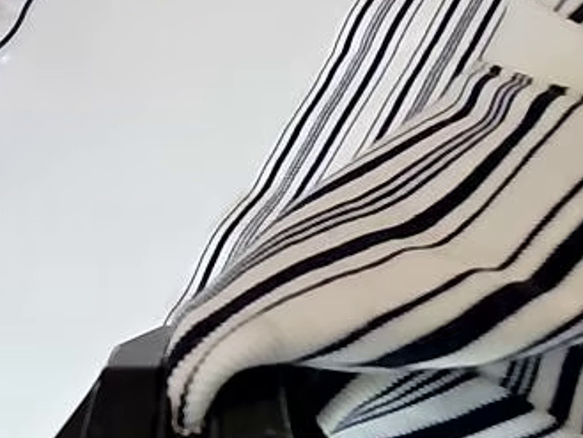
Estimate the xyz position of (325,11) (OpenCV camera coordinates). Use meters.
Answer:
(0.016, -0.108, 0.317)

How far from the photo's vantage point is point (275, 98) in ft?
0.96

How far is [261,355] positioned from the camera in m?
0.07

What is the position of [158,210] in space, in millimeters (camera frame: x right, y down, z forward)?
(-70, -5, 283)

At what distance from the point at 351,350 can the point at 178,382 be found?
2.6cm

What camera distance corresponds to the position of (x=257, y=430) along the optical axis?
0.205 feet

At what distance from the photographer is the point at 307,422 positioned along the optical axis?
0.07 meters

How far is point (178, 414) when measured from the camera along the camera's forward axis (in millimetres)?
65

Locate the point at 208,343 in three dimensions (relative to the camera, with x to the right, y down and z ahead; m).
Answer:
(-0.011, 0.017, 0.070)

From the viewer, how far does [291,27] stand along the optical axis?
32.7 cm

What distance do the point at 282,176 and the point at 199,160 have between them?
6.3 centimetres

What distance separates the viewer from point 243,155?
0.902ft

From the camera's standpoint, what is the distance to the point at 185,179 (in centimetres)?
28.8

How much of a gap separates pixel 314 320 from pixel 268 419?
0.65 inches

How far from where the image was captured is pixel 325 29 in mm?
307
